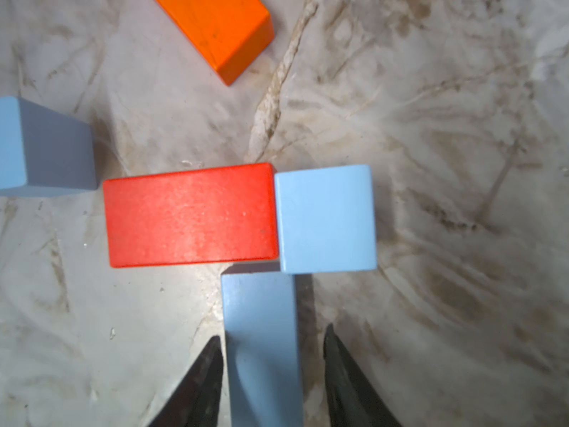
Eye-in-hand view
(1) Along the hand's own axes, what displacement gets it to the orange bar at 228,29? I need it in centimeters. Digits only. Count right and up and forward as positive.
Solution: [-1.9, 10.5, 4.7]
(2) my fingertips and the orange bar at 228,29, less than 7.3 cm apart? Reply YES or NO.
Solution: NO
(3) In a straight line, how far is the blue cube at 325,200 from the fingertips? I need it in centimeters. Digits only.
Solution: 6.0
